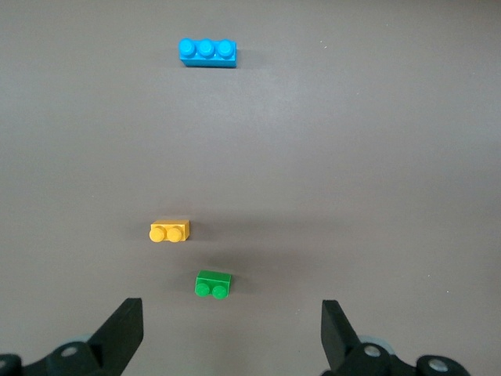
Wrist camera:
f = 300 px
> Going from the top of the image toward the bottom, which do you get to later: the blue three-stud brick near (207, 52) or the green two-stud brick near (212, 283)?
the green two-stud brick
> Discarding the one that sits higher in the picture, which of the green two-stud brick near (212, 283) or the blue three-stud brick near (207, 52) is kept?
the green two-stud brick
